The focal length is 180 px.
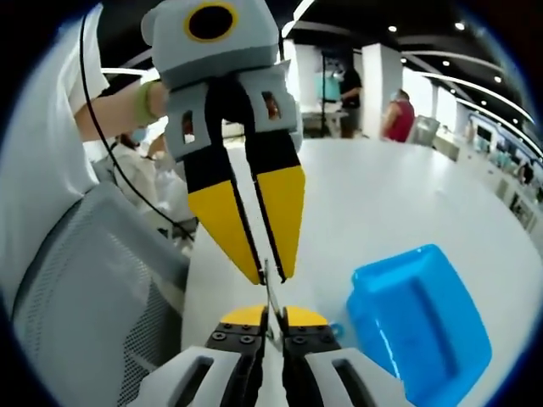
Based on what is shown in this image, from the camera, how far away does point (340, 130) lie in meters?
2.15

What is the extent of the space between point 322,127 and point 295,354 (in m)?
2.01

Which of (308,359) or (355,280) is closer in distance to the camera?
(308,359)

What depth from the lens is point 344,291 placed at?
0.18m

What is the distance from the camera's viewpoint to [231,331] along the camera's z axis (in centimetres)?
6.8

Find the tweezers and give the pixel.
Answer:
(269, 292)

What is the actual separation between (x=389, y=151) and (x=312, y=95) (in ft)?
11.88

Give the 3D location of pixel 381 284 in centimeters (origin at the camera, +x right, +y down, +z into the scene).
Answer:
(11.2, 7.0, 15.4)

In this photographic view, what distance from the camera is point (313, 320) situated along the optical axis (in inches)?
3.15

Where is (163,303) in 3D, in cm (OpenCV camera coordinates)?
(-14.1, 11.0, 18.0)

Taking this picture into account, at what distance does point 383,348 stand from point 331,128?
244.2cm

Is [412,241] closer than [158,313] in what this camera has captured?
No

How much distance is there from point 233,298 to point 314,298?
8.8cm

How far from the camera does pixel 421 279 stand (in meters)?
0.15

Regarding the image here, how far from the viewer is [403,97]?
3.604 ft

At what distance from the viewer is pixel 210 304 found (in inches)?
6.86

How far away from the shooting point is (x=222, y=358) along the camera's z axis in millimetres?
47

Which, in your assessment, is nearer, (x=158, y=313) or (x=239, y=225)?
(x=239, y=225)
